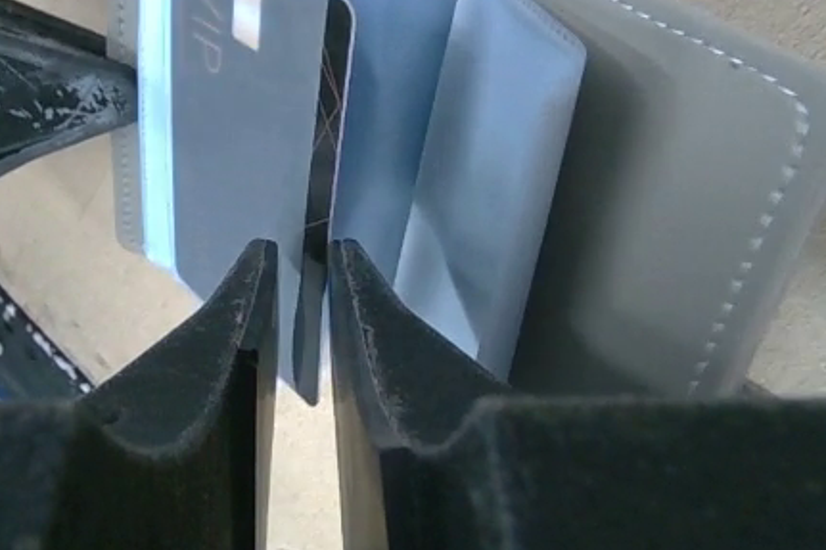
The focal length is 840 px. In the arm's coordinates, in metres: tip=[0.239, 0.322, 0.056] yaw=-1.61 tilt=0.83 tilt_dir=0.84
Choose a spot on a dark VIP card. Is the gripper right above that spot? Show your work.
Dark VIP card: pixel (257, 22)
Spot straight below the gripper: (303, 253)
Gap right in the image ≈ -0.013 m
Gap up in the image ≈ 0.040 m
Image right, in the arm's axes = (cos(yaw), sin(yaw)) = (cos(-1.61), sin(-1.61)) = (-0.039, -0.999)
Image up, in the arm's axes = (-sin(yaw), cos(yaw)) = (0.999, -0.039)
Move = gap right × image right + gap up × image up = -0.013 × (-0.039, -0.999) + 0.040 × (0.999, -0.039) = (0.040, 0.011) m
Goal = tip + move = (0.239, 0.322) + (0.040, 0.011) = (0.279, 0.333) m
Distance to move = √(0.040² + 0.011²) = 0.041 m
Lined up (within 0.02 m)? 0.041 ≥ 0.02, so no
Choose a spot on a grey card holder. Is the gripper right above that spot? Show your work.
Grey card holder: pixel (715, 125)
Spot straight below the gripper: (303, 253)
Gap right in the image ≈ 0.058 m
Gap up in the image ≈ 0.031 m
Image right, in the arm's axes = (cos(yaw), sin(yaw)) = (cos(-1.61), sin(-1.61)) = (-0.039, -0.999)
Image up, in the arm's axes = (-sin(yaw), cos(yaw)) = (0.999, -0.039)
Move = gap right × image right + gap up × image up = 0.058 × (-0.039, -0.999) + 0.031 × (0.999, -0.039) = (0.029, -0.059) m
Goal = tip + move = (0.239, 0.322) + (0.029, -0.059) = (0.268, 0.263) m
Distance to move = √(0.029² + (-0.059)²) = 0.066 m
Lined up (within 0.02 m)? 0.066 ≥ 0.02, so no
